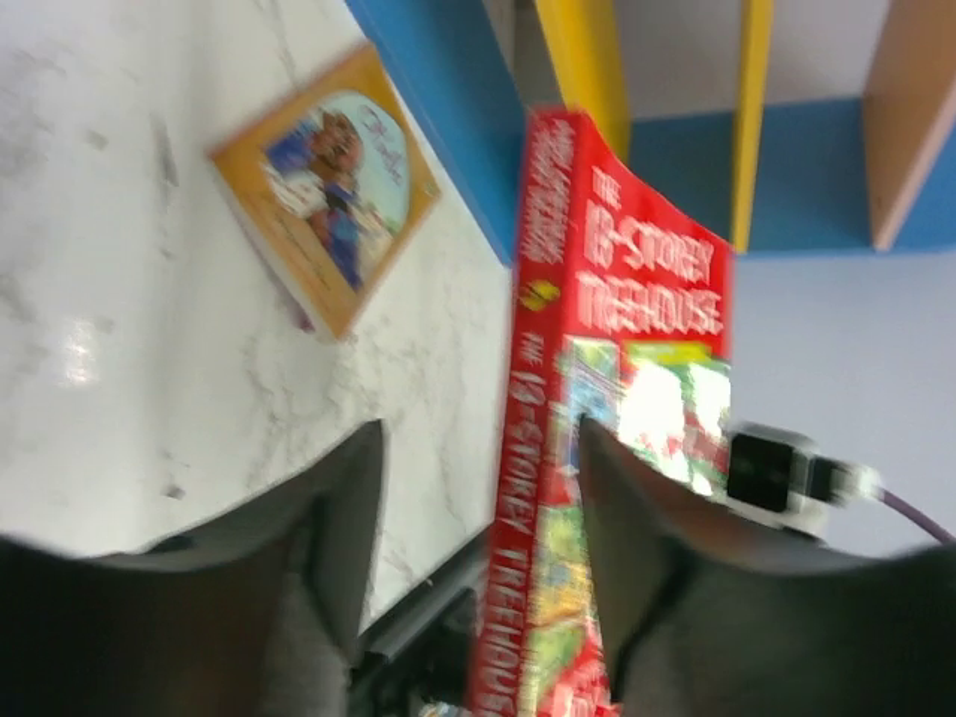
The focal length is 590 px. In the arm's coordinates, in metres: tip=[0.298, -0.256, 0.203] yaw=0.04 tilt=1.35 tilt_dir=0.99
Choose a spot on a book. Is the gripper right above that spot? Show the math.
Book: pixel (326, 178)
Spot straight below the gripper: (13, 419)
Offset right in the picture ≈ 0.168 m
Offset up in the picture ≈ 0.145 m
Picture right, in the arm's axes = (cos(yaw), sin(yaw)) = (cos(0.04), sin(0.04)) = (0.999, 0.040)
Picture up, in the arm's axes = (-sin(yaw), cos(yaw)) = (-0.040, 0.999)
Move = offset right × picture right + offset up × picture up = 0.168 × (0.999, 0.040) + 0.145 × (-0.040, 0.999) = (0.162, 0.152) m
New position = tip + move = (0.298, -0.256) + (0.162, 0.152) = (0.460, -0.104) m
Length of the move = √(0.162² + 0.152²) = 0.222 m
Lined up (within 0.02 m)? 0.222 ≥ 0.02, so no
